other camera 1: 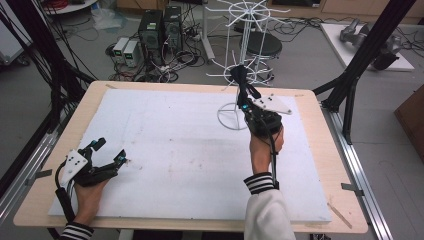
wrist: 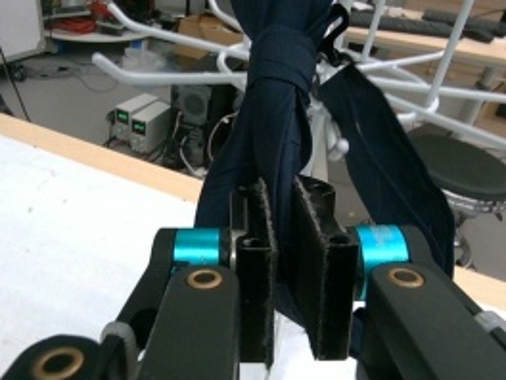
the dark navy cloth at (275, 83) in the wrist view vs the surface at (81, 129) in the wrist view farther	The surface at (81, 129) in the wrist view
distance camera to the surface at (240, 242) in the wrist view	8.3 centimeters
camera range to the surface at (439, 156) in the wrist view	113.7 centimeters
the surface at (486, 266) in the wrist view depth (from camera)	153.5 centimeters
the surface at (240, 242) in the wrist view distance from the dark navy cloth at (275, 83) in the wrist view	4.2 centimeters
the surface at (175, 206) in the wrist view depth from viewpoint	40.8 centimeters
